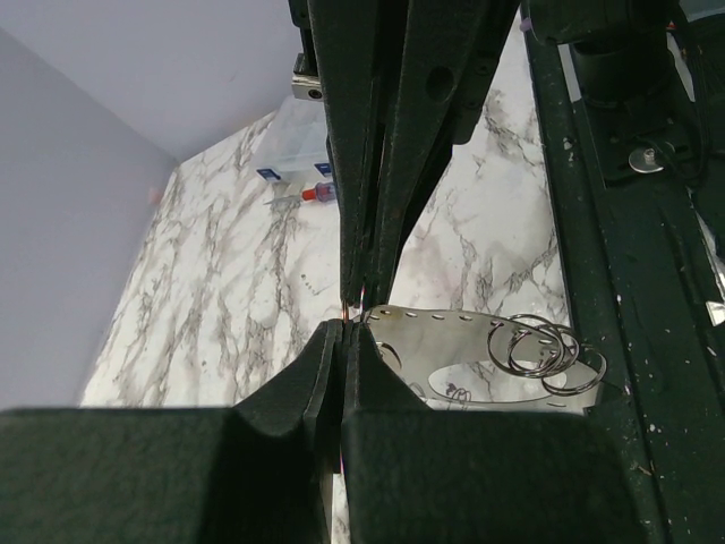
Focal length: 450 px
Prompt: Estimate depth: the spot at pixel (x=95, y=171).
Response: I'd say 78.2 centimeters.

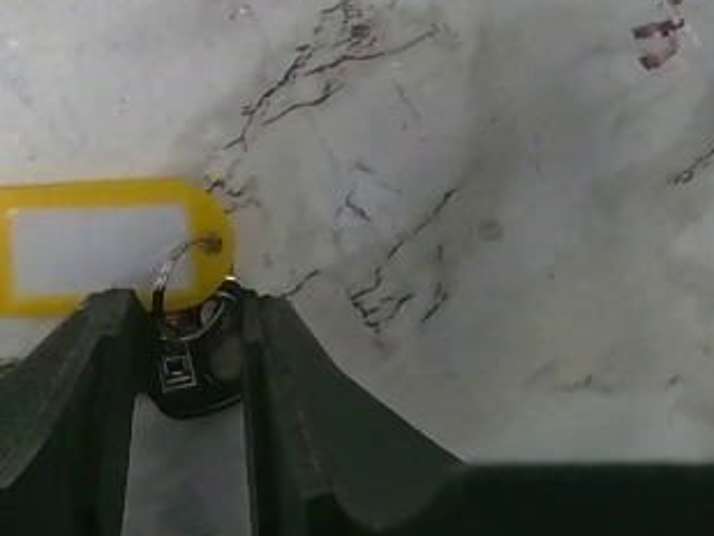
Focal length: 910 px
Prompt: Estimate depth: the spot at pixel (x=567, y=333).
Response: I'd say 17.1 centimeters.

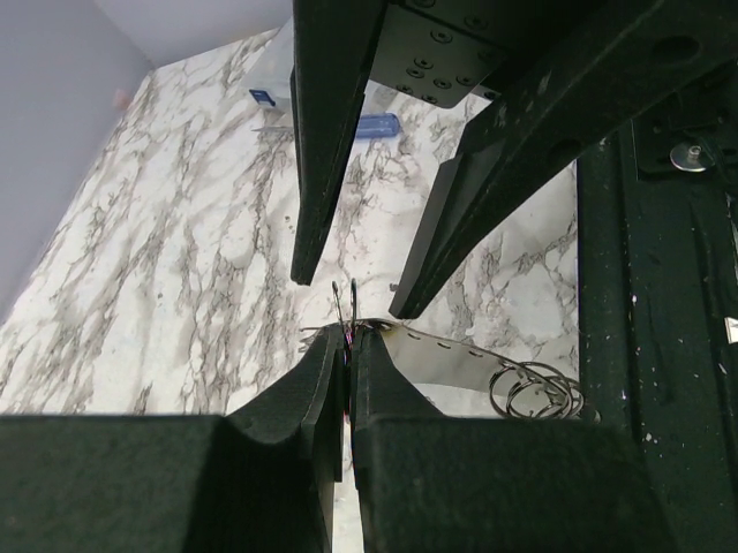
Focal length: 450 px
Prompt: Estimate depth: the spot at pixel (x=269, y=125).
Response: I'd say 56.0 centimeters.

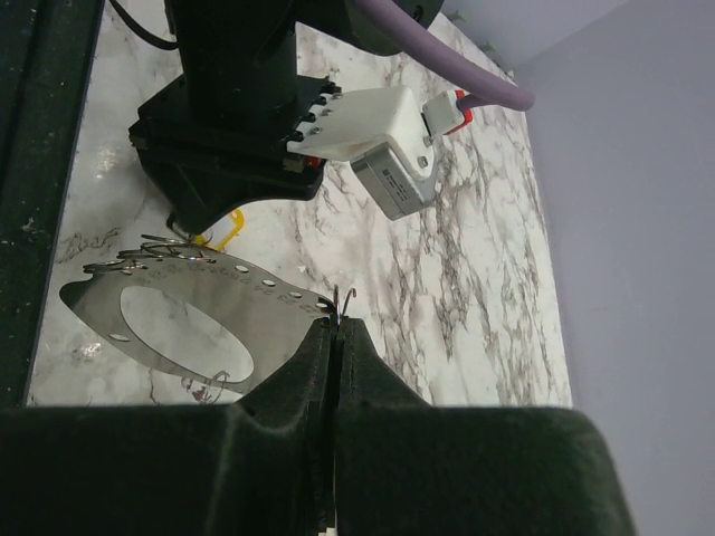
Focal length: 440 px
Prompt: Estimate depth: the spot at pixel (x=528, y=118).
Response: I'd say 85.4 centimeters.

